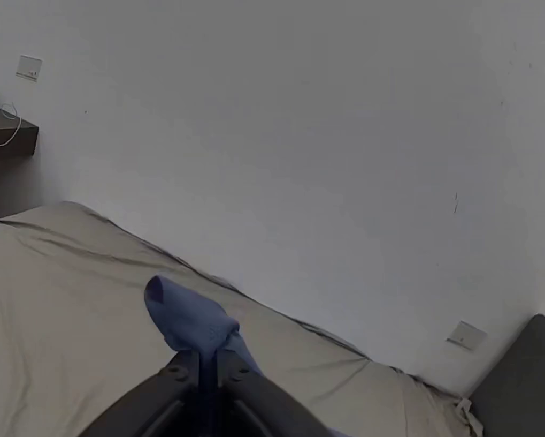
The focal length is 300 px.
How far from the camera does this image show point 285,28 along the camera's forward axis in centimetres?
85.1

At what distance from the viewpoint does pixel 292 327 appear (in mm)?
1043

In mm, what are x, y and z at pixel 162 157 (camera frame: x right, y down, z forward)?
(-379, -215, 998)

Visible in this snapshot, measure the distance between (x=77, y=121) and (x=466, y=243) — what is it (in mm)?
1524

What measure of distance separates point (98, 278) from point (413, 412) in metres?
1.144

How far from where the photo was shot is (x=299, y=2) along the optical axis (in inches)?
32.40

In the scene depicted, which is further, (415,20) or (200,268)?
(200,268)

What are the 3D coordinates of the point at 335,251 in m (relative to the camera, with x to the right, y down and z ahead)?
(0.214, 0.108, 1.012)

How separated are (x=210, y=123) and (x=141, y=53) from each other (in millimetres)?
378

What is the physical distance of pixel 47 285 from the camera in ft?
2.075

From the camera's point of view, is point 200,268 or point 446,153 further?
point 200,268

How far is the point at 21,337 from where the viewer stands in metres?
0.462

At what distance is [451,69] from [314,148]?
1.784 ft

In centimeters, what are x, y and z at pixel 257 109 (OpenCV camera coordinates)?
(-3.9, -34.4, 92.6)

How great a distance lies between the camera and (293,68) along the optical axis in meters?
0.882

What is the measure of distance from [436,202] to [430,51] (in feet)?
1.582

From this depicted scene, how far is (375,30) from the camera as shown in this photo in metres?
0.822

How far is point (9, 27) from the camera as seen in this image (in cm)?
90.2

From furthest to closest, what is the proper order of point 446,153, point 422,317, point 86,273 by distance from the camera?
point 422,317 > point 446,153 > point 86,273

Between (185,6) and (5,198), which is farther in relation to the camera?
(5,198)

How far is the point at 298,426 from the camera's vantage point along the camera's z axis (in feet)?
0.217

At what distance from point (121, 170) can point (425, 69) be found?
1120 mm

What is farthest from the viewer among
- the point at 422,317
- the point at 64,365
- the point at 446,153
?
the point at 422,317
